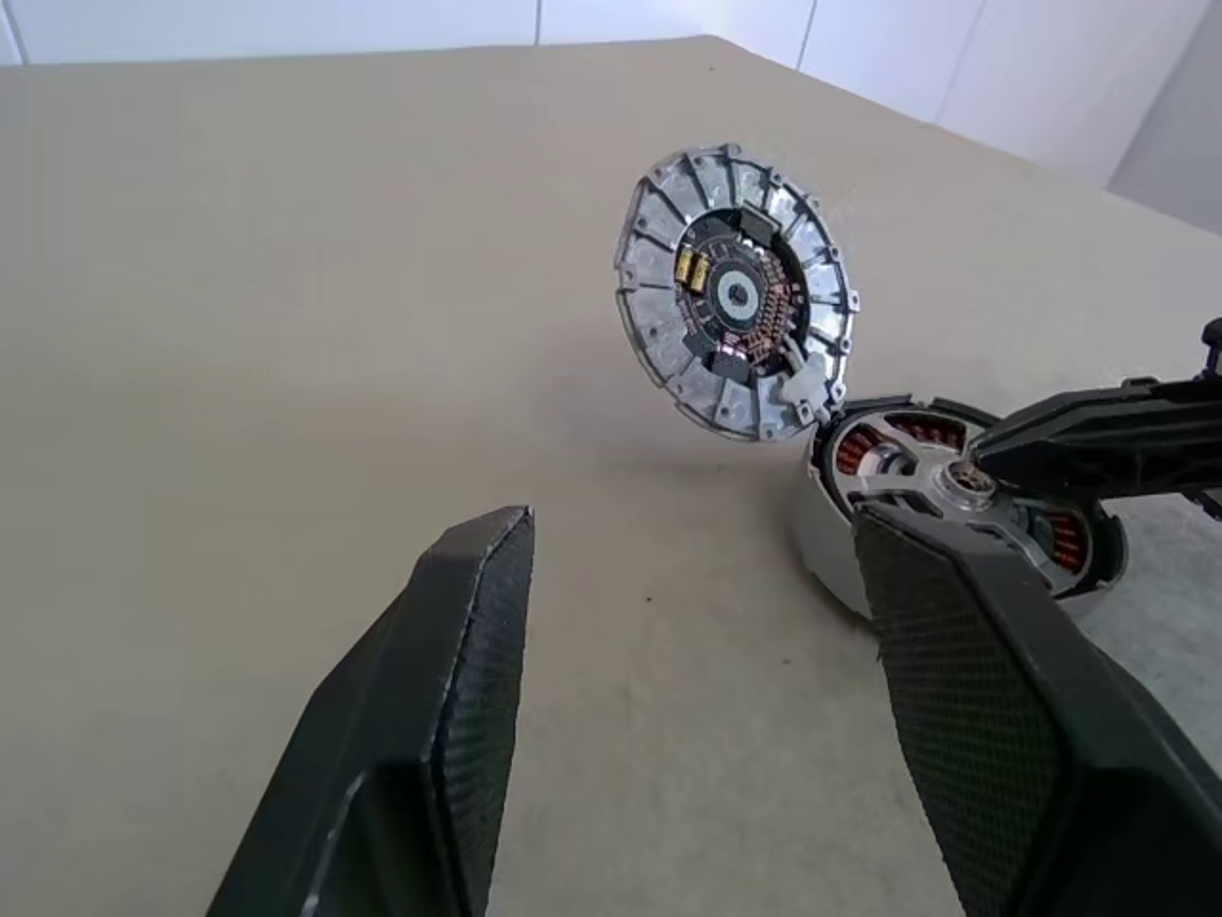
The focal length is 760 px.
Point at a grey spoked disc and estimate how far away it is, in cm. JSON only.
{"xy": [736, 297], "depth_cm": 22.2}
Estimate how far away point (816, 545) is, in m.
0.222
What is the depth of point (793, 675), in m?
0.203
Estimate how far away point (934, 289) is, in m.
0.399
